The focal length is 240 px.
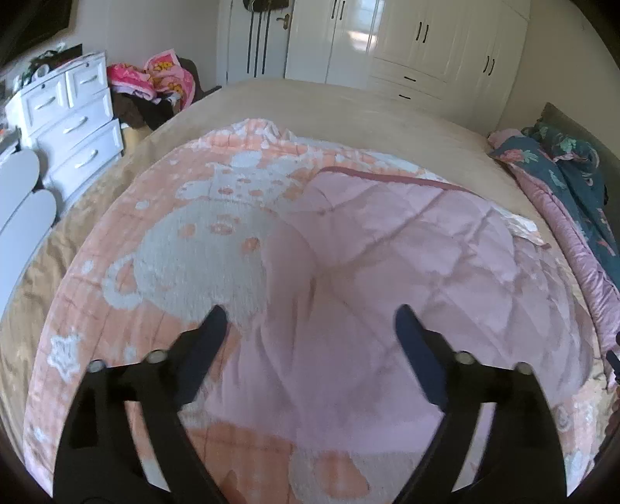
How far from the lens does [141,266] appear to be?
0.244 metres

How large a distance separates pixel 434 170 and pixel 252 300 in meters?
0.575

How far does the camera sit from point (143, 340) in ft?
0.628

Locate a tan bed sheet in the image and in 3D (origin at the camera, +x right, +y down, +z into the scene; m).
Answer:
(349, 105), at (0.167, -0.597, 0.862)

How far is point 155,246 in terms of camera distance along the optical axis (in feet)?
0.874

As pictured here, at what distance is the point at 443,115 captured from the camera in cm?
191.0

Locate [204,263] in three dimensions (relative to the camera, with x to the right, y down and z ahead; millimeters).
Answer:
(-127, 18, 269)

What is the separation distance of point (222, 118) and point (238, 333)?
2.020 ft

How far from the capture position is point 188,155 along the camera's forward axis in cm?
40.9

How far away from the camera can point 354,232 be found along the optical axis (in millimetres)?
232

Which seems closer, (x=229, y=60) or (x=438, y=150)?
(x=438, y=150)

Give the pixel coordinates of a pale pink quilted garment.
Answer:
(388, 271)

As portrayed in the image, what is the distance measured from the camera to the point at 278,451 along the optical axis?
151 mm

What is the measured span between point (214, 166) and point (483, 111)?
2.765 meters

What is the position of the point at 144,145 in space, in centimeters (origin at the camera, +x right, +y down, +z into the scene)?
(-40.3, -24.9, 44.1)

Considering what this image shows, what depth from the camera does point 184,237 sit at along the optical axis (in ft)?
0.936

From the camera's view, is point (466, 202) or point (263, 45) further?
point (263, 45)

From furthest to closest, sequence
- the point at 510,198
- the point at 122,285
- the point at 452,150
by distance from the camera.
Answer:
the point at 452,150
the point at 510,198
the point at 122,285

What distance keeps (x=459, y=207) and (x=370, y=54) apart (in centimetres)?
225.5
